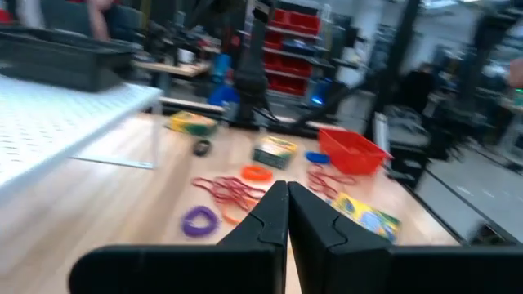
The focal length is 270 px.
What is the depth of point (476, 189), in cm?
268.2
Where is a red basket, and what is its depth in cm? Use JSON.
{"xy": [356, 155], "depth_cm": 56.3}
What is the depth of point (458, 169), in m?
3.158
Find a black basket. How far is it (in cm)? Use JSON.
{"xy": [59, 58], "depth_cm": 31.2}
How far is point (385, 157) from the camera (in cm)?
57.7
